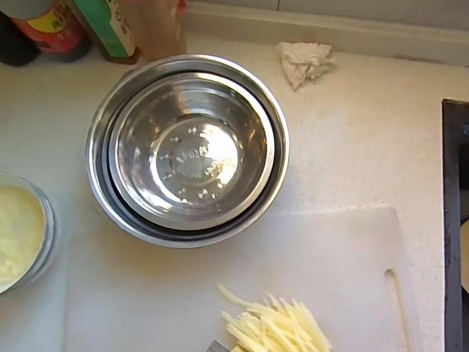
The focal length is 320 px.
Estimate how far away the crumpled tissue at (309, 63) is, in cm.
50.6
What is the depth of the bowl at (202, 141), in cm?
45.0
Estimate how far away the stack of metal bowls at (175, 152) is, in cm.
44.6
